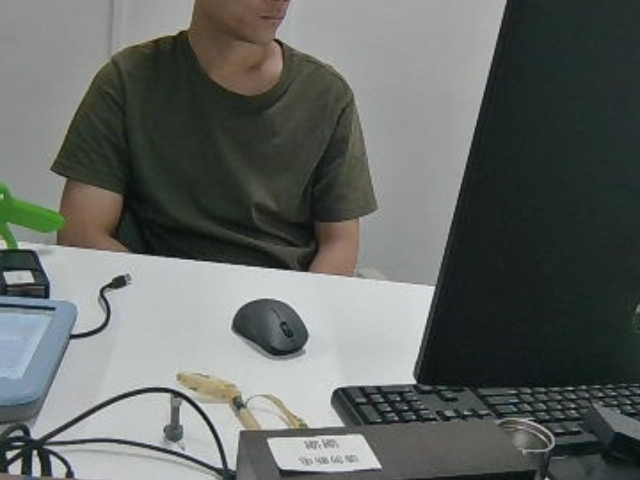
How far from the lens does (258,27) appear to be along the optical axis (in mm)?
1321

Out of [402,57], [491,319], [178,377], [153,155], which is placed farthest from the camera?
[402,57]

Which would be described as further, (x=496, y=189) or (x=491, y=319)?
(x=491, y=319)

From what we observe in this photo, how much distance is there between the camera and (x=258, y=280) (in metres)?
1.15

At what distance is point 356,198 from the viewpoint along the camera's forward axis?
1444mm

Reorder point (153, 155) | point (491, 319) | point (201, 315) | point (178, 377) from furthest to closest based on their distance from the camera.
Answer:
point (153, 155) > point (201, 315) > point (178, 377) > point (491, 319)

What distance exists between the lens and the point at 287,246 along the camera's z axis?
1412 mm

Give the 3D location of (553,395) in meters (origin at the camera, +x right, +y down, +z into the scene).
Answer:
(0.255, 0.170, 0.872)

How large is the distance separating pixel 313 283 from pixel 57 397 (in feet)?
1.48

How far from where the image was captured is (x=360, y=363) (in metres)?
0.94

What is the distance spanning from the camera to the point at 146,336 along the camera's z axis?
3.066 feet

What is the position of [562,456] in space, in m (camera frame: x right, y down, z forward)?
(0.239, 0.213, 0.783)

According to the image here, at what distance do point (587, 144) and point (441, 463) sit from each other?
0.27 meters

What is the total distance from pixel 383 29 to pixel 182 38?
3.424 ft

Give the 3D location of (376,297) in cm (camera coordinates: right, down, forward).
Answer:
(7.8, 8.0, 113.8)

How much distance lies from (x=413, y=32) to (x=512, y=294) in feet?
6.07

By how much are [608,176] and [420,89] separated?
1852 millimetres

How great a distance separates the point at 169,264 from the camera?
1.16 meters

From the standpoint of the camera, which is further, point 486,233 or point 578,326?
point 578,326

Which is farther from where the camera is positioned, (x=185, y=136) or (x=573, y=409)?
(x=185, y=136)

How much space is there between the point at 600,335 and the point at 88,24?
193.9 cm

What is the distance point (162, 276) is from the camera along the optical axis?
3.640ft

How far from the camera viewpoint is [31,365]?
0.78 m
